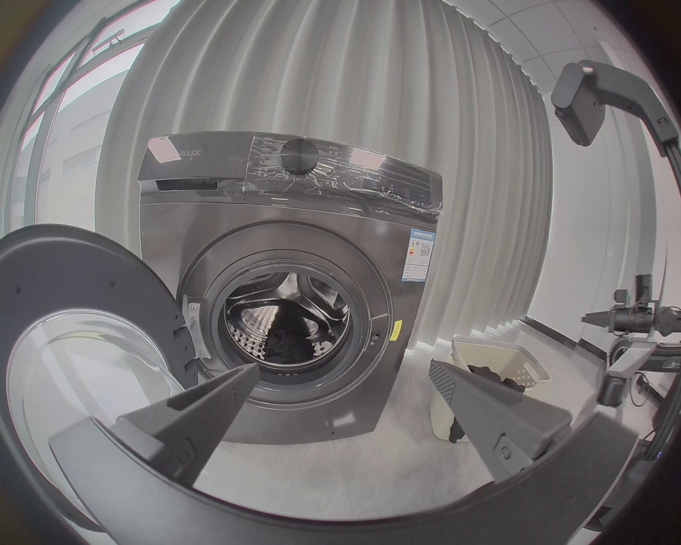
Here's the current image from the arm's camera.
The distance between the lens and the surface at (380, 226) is 32.4cm.
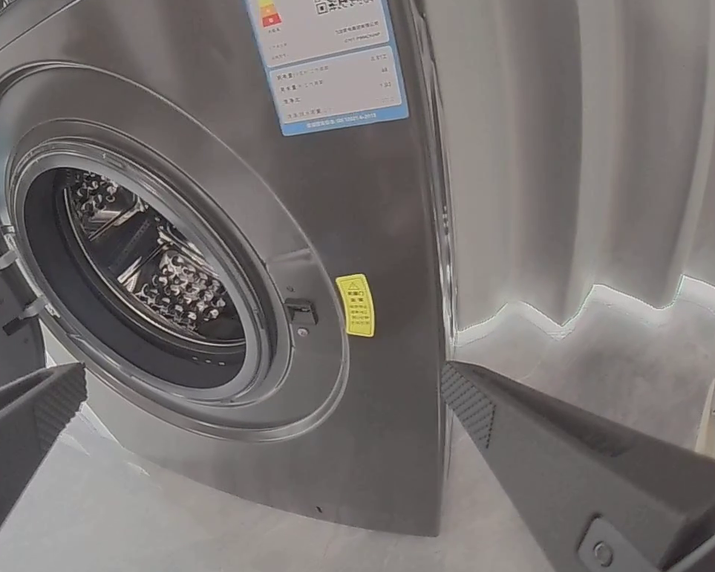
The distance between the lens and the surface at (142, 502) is 61.6cm.
